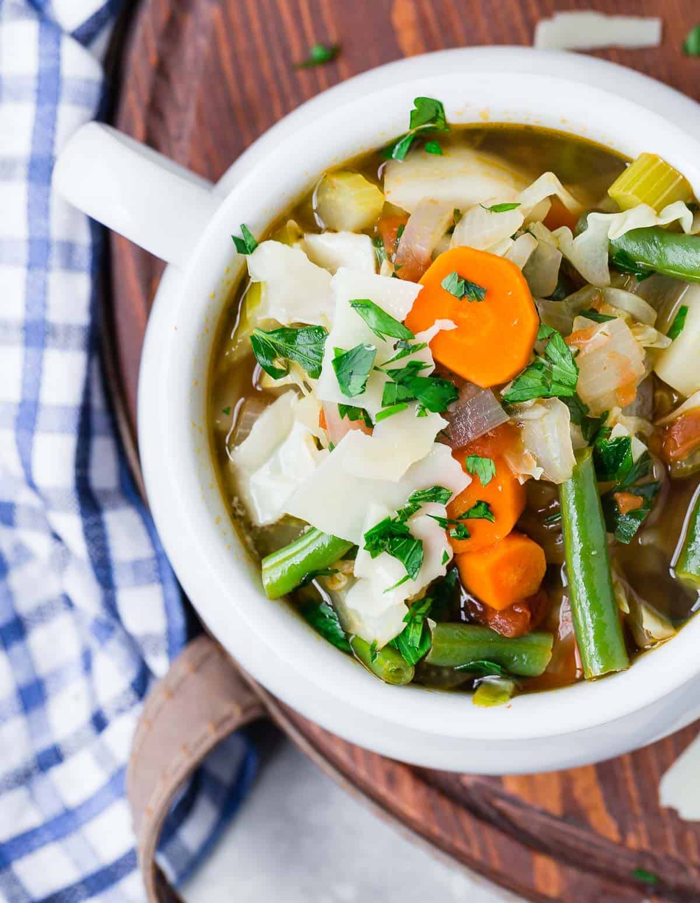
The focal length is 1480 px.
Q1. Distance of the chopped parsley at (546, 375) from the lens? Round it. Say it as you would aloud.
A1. Twenty-nine centimetres.

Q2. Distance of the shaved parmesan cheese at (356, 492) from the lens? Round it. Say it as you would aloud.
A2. Twenty-nine centimetres.

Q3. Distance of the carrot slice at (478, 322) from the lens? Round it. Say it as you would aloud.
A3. Twenty-nine centimetres.

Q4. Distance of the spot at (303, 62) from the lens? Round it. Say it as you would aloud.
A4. Thirty-six centimetres.

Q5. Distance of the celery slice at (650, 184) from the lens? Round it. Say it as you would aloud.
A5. Twenty-nine centimetres.

